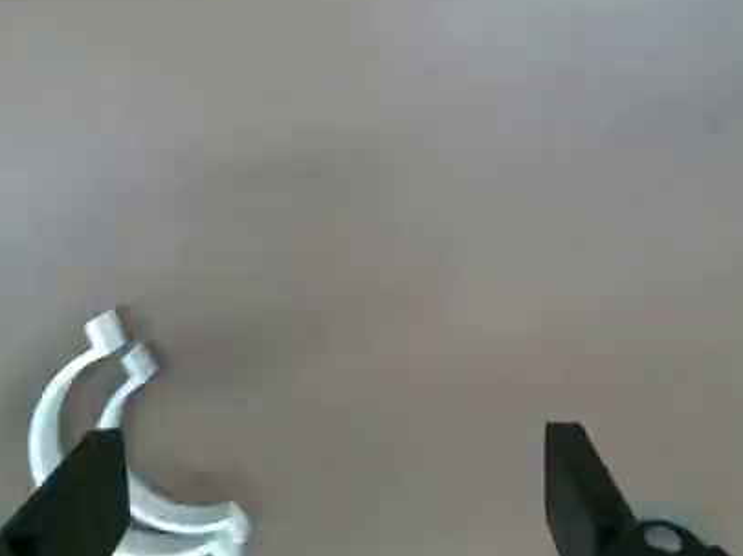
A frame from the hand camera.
Compared with the jaws, the larger white plastic arc clamp is off to the left.
To point right at the larger white plastic arc clamp, the image-frame shift for the gripper is down.
The forward distance from the fingertips along the gripper's axis to the larger white plastic arc clamp is 32 cm.
